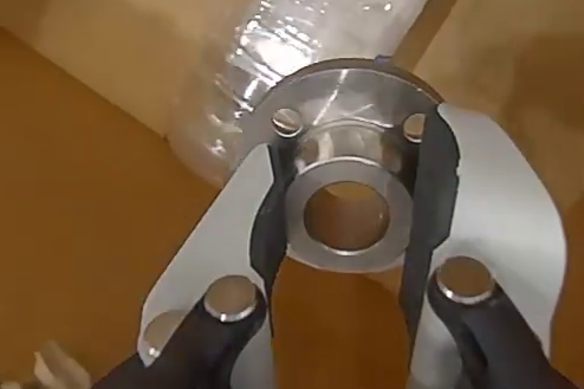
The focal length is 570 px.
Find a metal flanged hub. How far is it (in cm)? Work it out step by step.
Position in the image: (341, 116)
Opposite edges: (308, 263), (354, 60)
Size in the image = sqrt((354 - 308)^2 + (263 - 60)^2) = 208 px
Real size: about 5.0 cm
Distance = focal length * real size / size in the image = 570 * 5.0 / 208 = 13.7 cm
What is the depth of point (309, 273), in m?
0.253
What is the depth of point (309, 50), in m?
0.193
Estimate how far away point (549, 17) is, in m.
0.212
